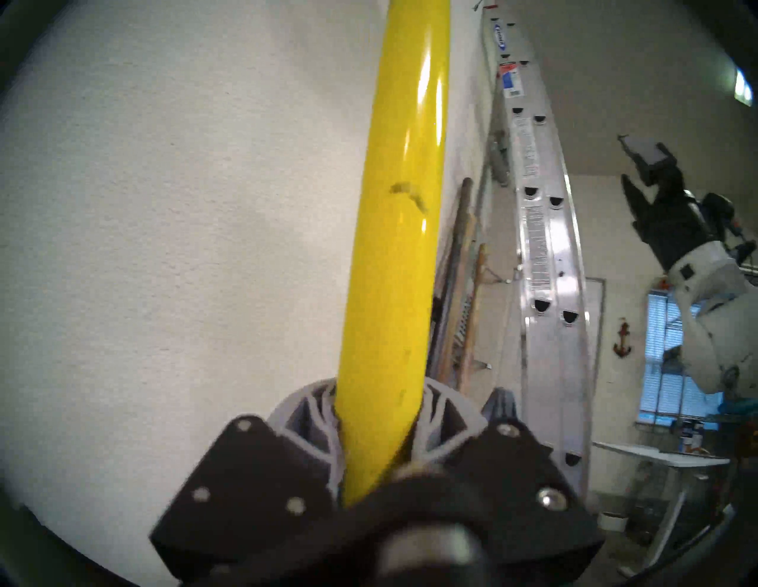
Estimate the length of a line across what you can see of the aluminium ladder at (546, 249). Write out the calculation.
Physical span: about 15.1 cm
Endpoints: (517, 252), (579, 246)
Span in pixels = sqrt((579 - 517)^2 + (252 - 246)^2) = 62 px
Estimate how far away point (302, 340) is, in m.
0.36
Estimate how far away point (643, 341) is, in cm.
220.3
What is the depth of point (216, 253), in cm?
24.0
